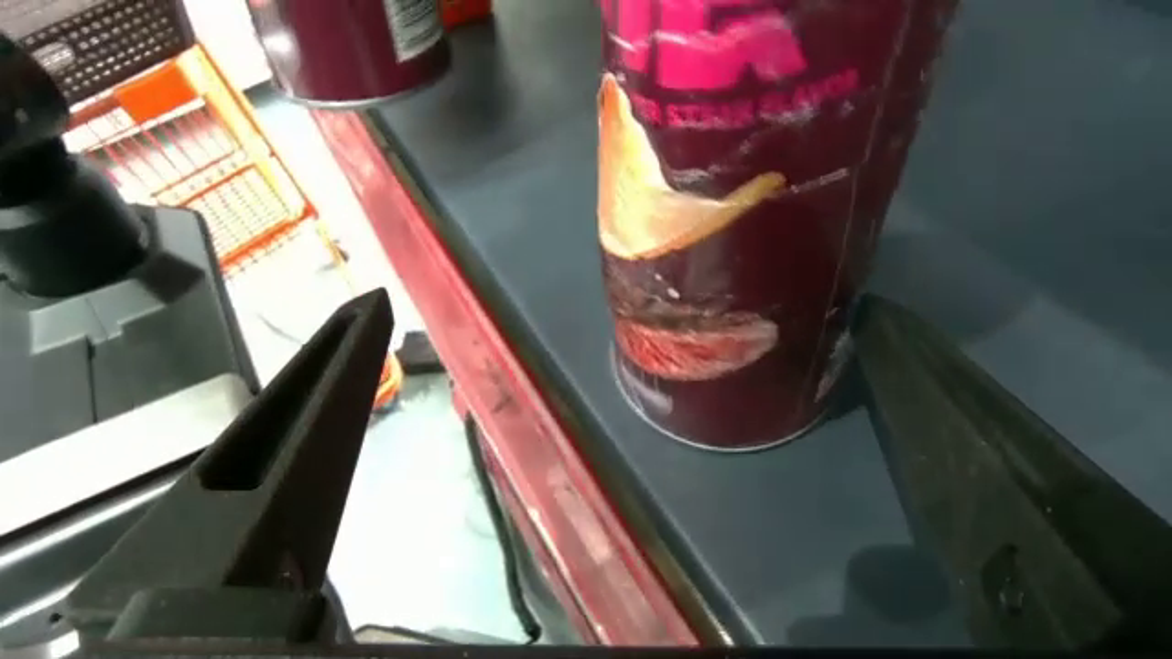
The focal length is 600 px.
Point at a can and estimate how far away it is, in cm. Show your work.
Position in the image: (356, 52)
Edges: (266, 54), (449, 54)
Size in pixels = 449 - 266 = 183 px
Physical size ≈ 6.0 cm
Depth = focal length * physical size / size in pixels = 600 * 6.0 / 183 = 19.7 cm
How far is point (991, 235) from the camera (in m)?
0.198
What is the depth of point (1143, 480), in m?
0.148
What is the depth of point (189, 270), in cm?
42.7
